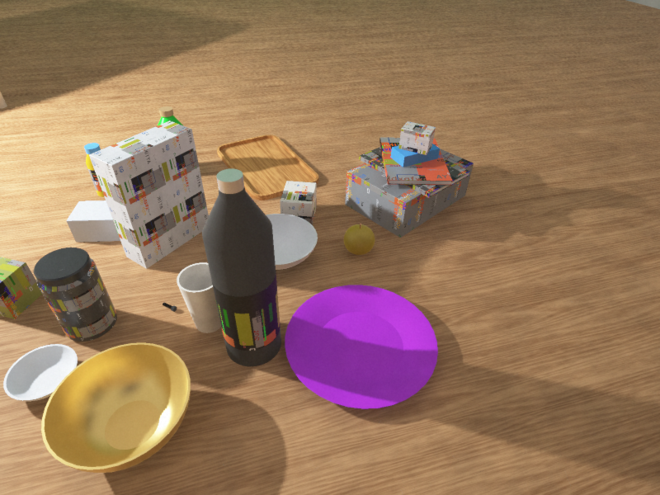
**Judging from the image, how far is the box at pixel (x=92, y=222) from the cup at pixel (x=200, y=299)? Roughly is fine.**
36 cm

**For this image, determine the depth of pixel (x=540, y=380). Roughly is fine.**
66 cm

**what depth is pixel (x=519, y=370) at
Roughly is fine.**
67 cm

